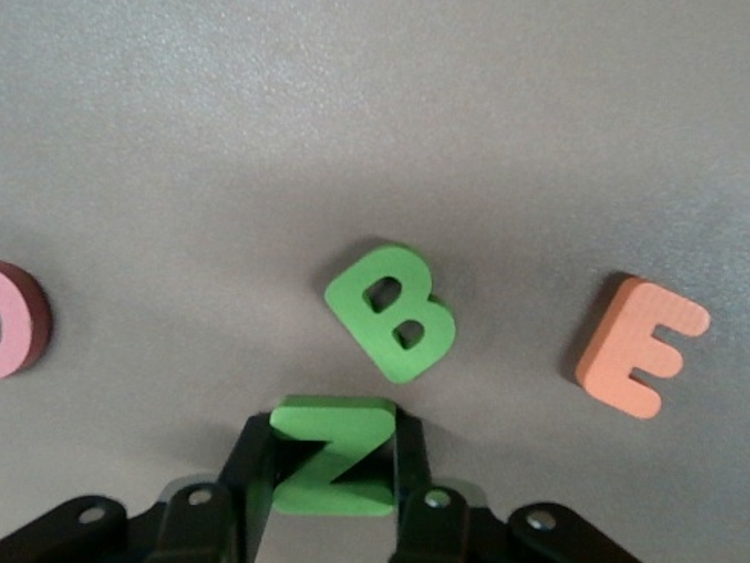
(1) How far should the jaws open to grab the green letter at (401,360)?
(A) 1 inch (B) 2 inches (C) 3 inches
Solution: A
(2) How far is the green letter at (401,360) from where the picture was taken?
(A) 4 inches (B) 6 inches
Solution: B
